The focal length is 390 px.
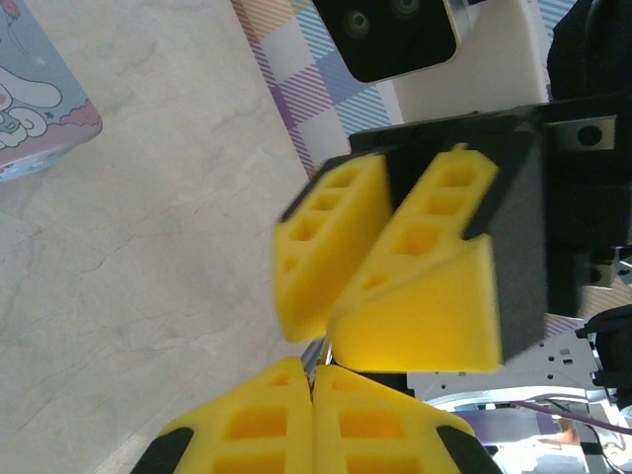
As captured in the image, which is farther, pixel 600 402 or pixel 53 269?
pixel 600 402

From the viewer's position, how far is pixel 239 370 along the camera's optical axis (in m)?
0.45

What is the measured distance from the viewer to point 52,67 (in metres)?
0.28

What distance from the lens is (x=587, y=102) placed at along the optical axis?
0.11 m

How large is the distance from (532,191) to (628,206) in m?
0.04

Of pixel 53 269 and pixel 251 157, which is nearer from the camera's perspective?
pixel 53 269

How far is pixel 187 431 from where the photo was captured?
0.06 m

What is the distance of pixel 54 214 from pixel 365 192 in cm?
31.0

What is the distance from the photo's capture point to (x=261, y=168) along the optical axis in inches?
23.83

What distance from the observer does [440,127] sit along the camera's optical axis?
130 millimetres

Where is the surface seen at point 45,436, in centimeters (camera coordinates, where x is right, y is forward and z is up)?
(-19.0, 27.6, -14.3)

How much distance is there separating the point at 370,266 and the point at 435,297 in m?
0.02

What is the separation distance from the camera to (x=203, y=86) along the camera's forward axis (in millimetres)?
544

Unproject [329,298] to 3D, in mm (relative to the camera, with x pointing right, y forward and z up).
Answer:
(5, 109, -17)

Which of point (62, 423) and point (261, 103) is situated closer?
point (62, 423)

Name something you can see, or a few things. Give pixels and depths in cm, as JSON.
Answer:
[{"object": "pale blue tin", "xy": [35, 98], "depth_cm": 26.4}]

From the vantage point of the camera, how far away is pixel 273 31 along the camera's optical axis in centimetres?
73.8

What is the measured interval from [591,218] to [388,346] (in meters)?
0.08
